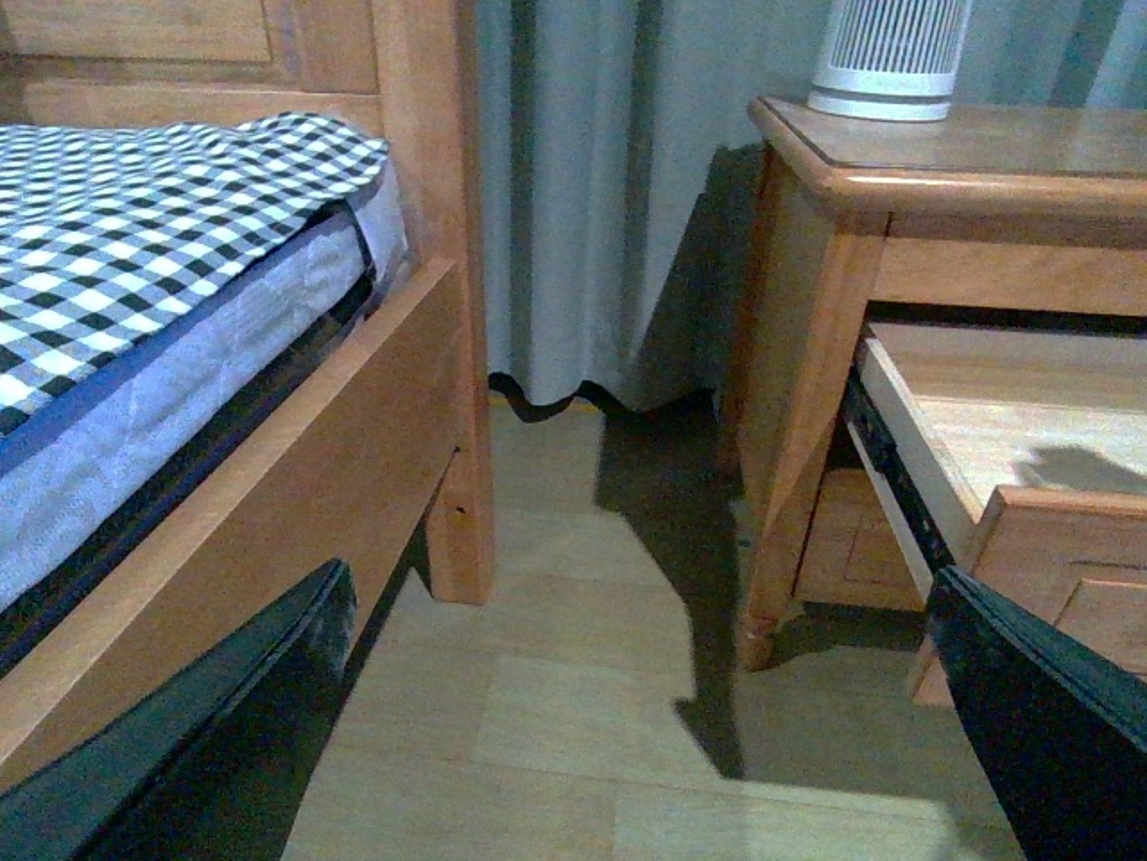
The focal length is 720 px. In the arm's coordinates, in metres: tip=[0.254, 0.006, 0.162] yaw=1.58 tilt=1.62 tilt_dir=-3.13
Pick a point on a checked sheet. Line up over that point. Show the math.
Checked sheet: pixel (144, 216)
Spot straight below the gripper: below the image
Offset right in the image ≈ -0.193 m
Offset up in the image ≈ 0.237 m
Image right, in the arm's axes = (cos(yaw), sin(yaw)) = (cos(1.58), sin(1.58)) = (-0.009, 1.000)
Image up, in the arm's axes = (-sin(yaw), cos(yaw)) = (-1.000, -0.009)
Move = offset right × image right + offset up × image up = -0.193 × (-0.009, 1.000) + 0.237 × (-1.000, -0.009) = (-0.235, -0.195) m
New position = tip + move = (0.254, 0.006) + (-0.235, -0.195) = (0.019, -0.189) m
Length of the move = √((-0.235)² + (-0.195)²) = 0.305 m
Lined up before the move (within 0.02 m)? 0.305 ≥ 0.02, so no
